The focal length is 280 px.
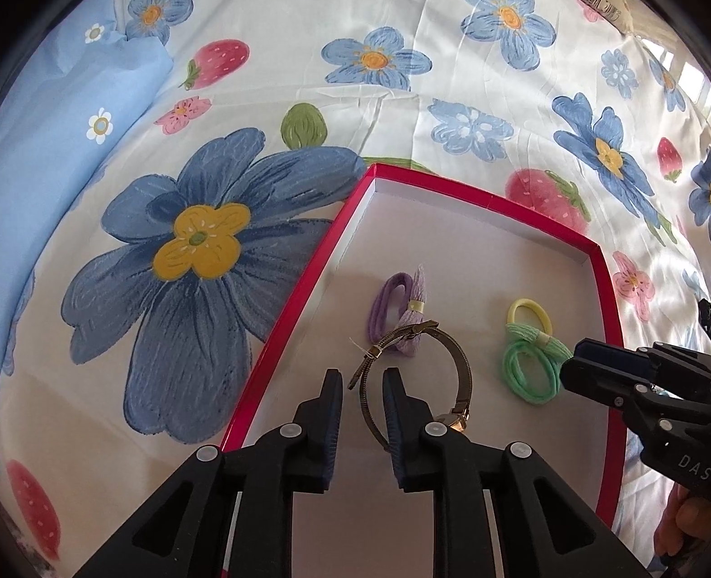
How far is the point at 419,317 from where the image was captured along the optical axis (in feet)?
0.476

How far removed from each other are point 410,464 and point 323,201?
0.604 ft

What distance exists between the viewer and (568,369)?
0.358 ft

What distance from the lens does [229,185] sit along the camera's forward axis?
0.212 meters

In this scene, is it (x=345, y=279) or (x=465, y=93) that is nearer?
(x=345, y=279)

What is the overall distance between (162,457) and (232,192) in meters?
0.200

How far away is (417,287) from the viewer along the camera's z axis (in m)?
0.150

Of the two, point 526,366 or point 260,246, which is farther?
point 260,246

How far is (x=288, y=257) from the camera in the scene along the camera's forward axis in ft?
0.580

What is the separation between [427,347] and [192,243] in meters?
0.180

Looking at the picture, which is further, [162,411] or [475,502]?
[162,411]

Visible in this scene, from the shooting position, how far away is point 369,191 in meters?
0.208

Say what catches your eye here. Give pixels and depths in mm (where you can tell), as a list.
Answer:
- red-rimmed box (284, 323): 135 mm
- purple bow hair tie (402, 309)
- green bow hair tie (531, 359)
- yellow hair band (531, 311)
- gold-brown wristwatch (464, 375): 129 mm
- floral sheet (447, 56)

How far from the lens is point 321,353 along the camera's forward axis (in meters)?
0.149

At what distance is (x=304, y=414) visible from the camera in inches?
3.40

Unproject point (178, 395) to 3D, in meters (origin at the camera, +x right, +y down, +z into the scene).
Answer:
(-0.102, 0.059, 0.128)

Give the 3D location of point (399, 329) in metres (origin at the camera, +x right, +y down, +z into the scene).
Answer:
(0.021, 0.020, 0.133)

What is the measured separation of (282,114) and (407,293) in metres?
0.249
